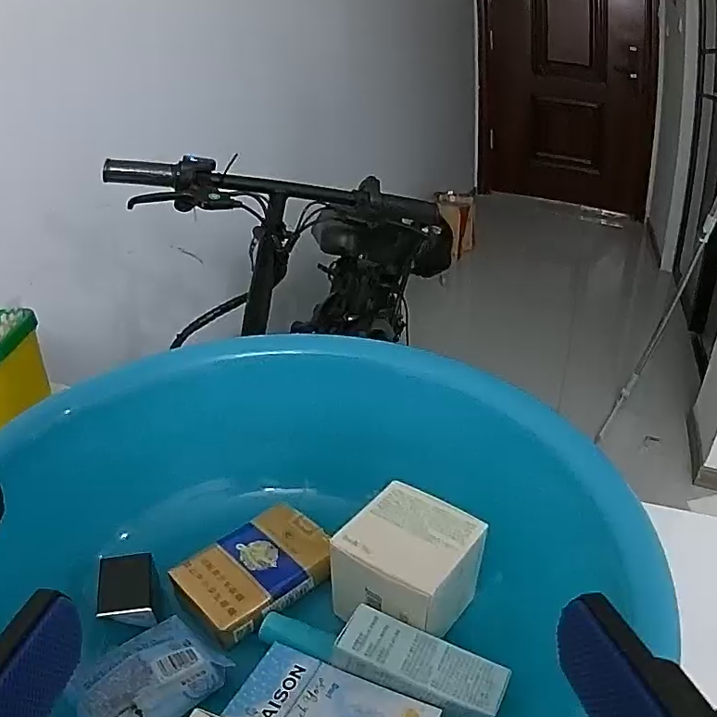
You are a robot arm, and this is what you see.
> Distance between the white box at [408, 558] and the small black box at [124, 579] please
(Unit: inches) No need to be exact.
6in
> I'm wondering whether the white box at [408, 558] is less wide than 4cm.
no
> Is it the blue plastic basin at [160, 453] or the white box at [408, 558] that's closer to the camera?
the white box
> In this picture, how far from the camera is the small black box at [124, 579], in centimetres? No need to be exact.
29cm
